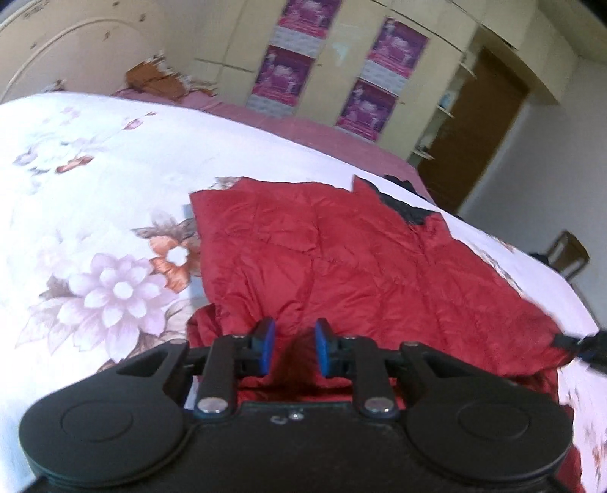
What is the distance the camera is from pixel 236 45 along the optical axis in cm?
170.5

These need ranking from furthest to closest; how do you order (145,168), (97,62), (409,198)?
(97,62), (409,198), (145,168)

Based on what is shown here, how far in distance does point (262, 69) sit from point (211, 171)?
2.089 m

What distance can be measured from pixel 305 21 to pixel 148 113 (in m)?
1.990

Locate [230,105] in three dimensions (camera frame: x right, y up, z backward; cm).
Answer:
(-41.4, 100.0, -161.9)

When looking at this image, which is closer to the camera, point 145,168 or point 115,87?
point 145,168

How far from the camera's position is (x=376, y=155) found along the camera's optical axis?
66.19 inches

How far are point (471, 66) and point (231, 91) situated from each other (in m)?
2.332

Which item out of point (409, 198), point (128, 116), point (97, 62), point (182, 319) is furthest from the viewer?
point (97, 62)

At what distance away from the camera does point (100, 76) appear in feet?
2.841

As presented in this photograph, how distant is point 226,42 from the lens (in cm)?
168.2

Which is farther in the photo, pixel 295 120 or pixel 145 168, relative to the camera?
pixel 295 120

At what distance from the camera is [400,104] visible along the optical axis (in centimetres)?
196.8

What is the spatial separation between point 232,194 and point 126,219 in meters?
0.095

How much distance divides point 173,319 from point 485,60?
3327 millimetres

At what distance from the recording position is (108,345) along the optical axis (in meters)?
0.129

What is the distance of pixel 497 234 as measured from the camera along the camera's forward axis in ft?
8.206

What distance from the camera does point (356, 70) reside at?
182.1 centimetres

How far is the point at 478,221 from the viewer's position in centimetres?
283.9

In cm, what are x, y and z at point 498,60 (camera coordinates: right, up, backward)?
(212.7, 206.4, -179.4)

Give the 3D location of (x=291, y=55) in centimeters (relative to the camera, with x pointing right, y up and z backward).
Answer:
(-2.0, 156.9, -176.9)

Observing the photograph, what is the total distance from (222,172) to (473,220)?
3468mm

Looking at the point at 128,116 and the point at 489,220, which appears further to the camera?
the point at 489,220
